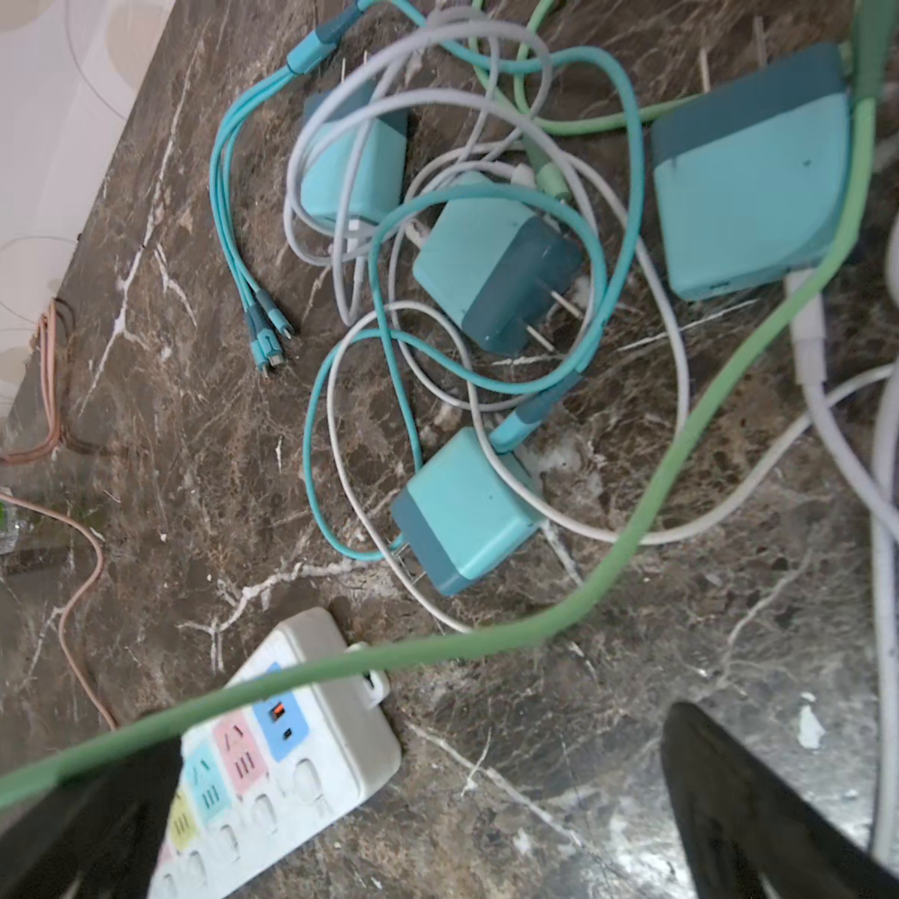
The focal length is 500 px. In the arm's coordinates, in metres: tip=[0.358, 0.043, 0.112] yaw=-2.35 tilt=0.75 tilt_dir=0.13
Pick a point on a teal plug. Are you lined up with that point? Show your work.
Teal plug: at (754, 147)
Going straight down, the gripper lands at: (593, 594)
Error right in the image ≈ 0.045 m
Error up in the image ≈ 0.118 m
Image right, in the arm's axes = (cos(yaw), sin(yaw)) = (cos(-2.35), sin(-2.35)) = (-0.703, -0.711)
Image up, in the arm's axes = (-sin(yaw), cos(yaw)) = (0.711, -0.703)
Move = error right * image right + error up * image up = 0.045 * (-0.703, -0.711) + 0.118 * (0.711, -0.703) = (0.052, -0.115) m
Target = tip + move = (0.358, 0.043) + (0.052, -0.115) = (0.410, -0.072) m
Length of the move = sqrt(0.052^2 + (-0.115)^2) = 0.126 m
Lined up (within 0.02 m)? 0.126 >= 0.02, so no
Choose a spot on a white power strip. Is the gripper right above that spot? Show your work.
White power strip: at (284, 763)
Going straight down, the gripper lands at: (593, 594)
Error right in the image ≈ -0.131 m
Error up in the image ≈ -0.090 m
Image right, in the arm's axes = (cos(yaw), sin(yaw)) = (cos(-2.35), sin(-2.35)) = (-0.703, -0.711)
Image up, in the arm's axes = (-sin(yaw), cos(yaw)) = (0.711, -0.703)
Move = error right * image right + error up * image up = -0.131 * (-0.703, -0.711) + (-0.090) * (0.711, -0.703) = (0.028, 0.156) m
Target = tip + move = (0.358, 0.043) + (0.028, 0.156) = (0.386, 0.199) m
Length of the move = sqrt(0.028^2 + 0.156^2) = 0.158 m
Lined up (within 0.02 m)? 0.158 >= 0.02, so no
